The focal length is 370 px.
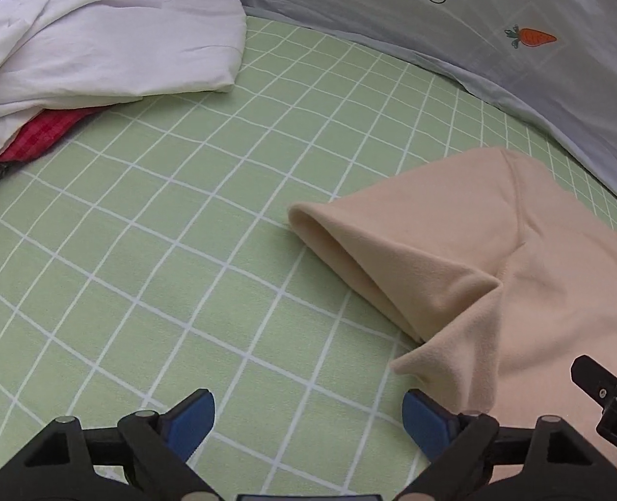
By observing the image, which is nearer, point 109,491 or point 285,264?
point 109,491

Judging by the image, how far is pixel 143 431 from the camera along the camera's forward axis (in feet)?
0.26

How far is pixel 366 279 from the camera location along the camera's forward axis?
0.23m

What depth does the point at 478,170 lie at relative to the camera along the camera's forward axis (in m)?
0.35

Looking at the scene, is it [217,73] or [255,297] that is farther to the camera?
[217,73]

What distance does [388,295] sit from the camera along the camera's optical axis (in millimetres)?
208

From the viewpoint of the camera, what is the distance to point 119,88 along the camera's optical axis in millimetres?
270

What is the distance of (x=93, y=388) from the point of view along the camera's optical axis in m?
0.17

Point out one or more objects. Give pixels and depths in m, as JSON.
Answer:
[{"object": "sleeve", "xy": [406, 266], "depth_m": 0.195}]

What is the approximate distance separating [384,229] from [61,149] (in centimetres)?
29.0

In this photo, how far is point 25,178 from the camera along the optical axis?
24.6 centimetres

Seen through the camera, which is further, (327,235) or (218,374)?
(327,235)

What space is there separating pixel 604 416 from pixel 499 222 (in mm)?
213

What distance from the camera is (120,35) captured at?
0.29m

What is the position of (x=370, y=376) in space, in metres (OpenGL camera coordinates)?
(0.038, -0.074, -0.208)

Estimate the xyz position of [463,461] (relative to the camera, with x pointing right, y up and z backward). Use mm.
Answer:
(35, -46, -67)

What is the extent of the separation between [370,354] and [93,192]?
0.24 meters

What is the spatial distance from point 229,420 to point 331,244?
0.409ft
